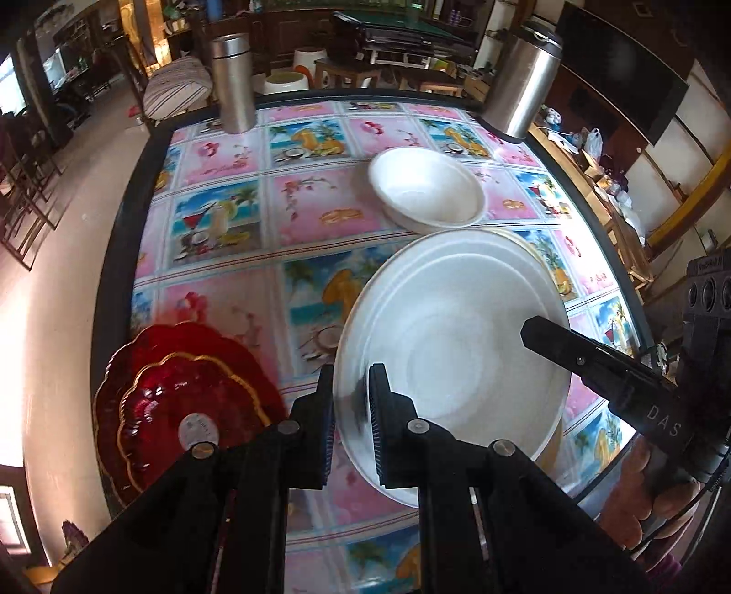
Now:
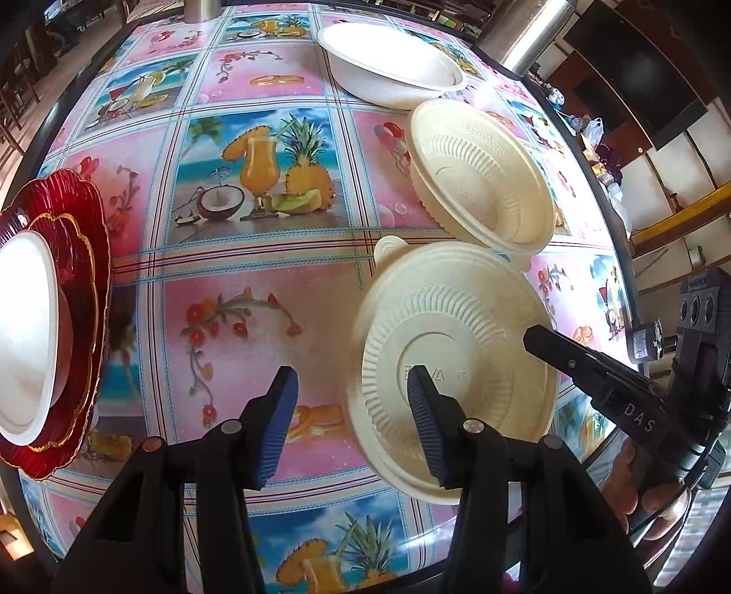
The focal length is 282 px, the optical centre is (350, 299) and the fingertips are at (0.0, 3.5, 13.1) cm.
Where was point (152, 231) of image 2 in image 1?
[287, 365]
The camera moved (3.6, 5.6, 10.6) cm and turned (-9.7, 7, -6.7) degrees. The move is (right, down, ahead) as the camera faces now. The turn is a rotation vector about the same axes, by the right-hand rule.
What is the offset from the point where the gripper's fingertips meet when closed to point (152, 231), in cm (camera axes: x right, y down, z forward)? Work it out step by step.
In image 1: (287, 365)
Lens distortion: too large to triangulate
Depth ≈ 15.3 cm
Right of the camera ≈ -13.5 cm
Down from the camera ≈ -4.6 cm
From the fingertips = (right, down, depth) - fingertips = (-13.5, -4.6, 15.3) - (0.0, 3.5, 13.1) = (-13.5, -8.1, 2.2) cm
Between the fingers? no
